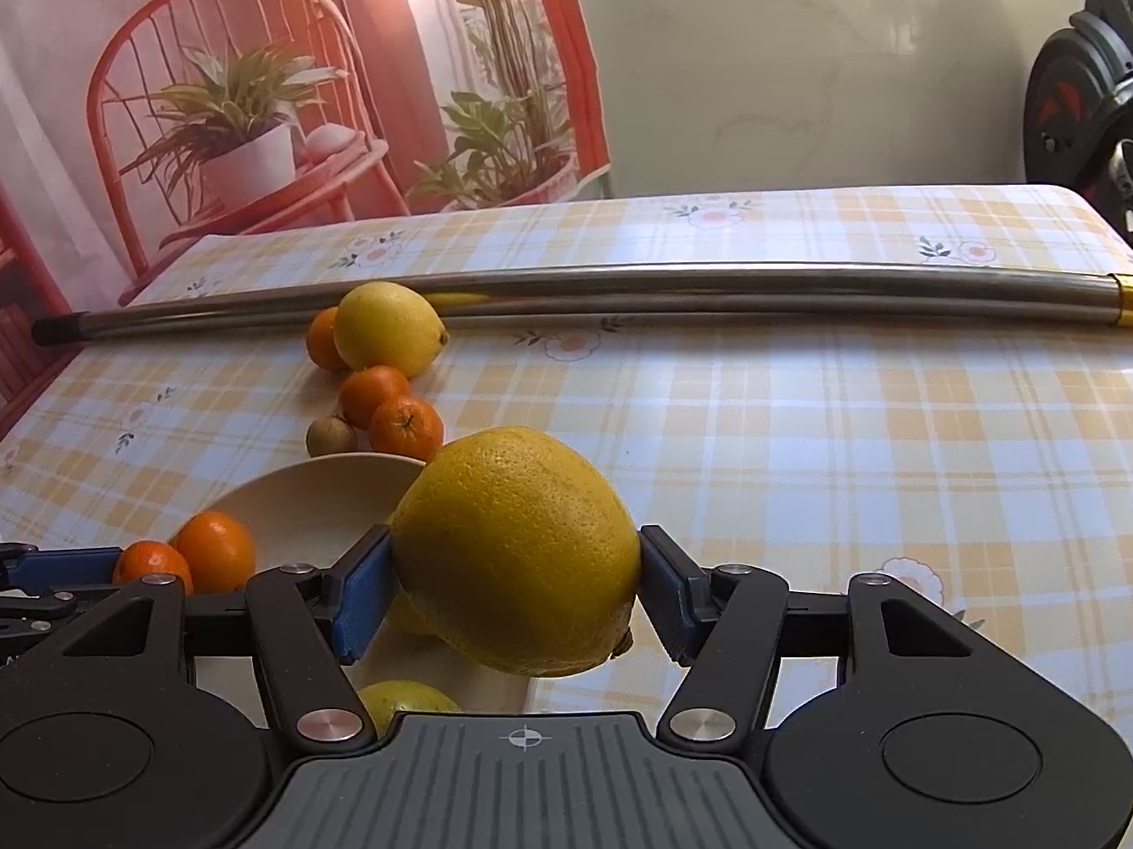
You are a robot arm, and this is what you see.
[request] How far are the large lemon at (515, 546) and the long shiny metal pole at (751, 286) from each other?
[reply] ~25.3 cm
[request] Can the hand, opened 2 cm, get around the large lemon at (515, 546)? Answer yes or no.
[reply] No
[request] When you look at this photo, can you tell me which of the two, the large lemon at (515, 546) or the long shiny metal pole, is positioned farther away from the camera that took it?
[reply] The long shiny metal pole
